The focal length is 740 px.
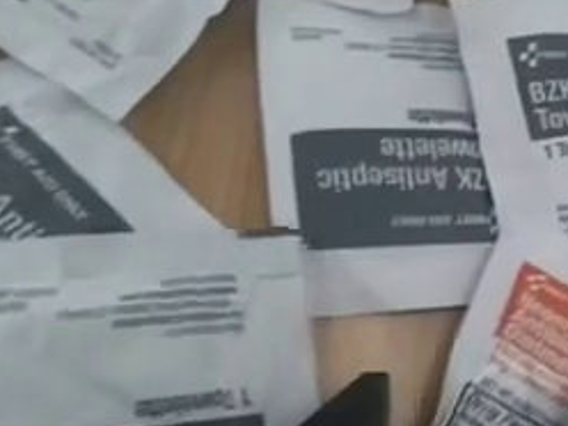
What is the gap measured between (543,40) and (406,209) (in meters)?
0.044

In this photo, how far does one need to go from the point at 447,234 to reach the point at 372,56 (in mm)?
34

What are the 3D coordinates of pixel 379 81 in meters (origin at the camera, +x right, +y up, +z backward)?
(0.017, 0.022, -0.129)

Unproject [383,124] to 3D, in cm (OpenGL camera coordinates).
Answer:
(1.7, 1.5, -12.6)

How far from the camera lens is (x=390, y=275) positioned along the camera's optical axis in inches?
4.59

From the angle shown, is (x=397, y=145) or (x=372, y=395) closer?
(x=372, y=395)

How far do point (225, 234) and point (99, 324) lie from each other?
0.022m

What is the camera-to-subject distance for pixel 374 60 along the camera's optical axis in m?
0.131

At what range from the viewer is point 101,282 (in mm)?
112

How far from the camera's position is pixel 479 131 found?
12.7 centimetres

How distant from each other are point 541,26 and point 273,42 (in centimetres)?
4.9

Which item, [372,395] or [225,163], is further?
[225,163]

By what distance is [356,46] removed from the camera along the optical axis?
13.1 cm

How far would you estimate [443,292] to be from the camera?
11.6 centimetres

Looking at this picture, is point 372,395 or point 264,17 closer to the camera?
point 372,395

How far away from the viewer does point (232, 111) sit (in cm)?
12.6

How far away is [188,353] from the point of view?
0.110 metres

